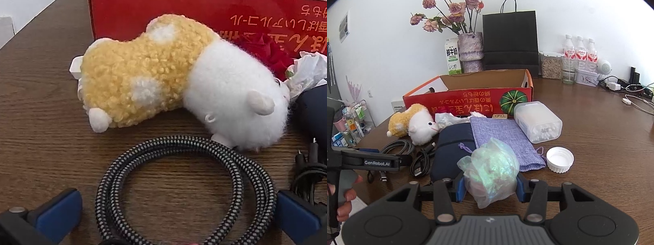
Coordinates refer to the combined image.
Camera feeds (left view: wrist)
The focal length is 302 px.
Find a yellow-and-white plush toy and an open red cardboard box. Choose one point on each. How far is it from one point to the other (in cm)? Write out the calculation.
Yellow-and-white plush toy: pixel (181, 79), depth ~ 18.7 cm
Open red cardboard box: pixel (245, 18), depth ~ 24.2 cm
Gap in the image plane ~ 8.2 cm
Depth gap = 24.2 - 18.7 = 5.5 cm
Distance = sqrt(gap in the image plane**2 + depth gap**2) = sqrt(8.2**2 + 5.5**2) = 9.9 cm
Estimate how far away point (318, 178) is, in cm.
15.7
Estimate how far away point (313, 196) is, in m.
0.150
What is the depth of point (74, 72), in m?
0.245
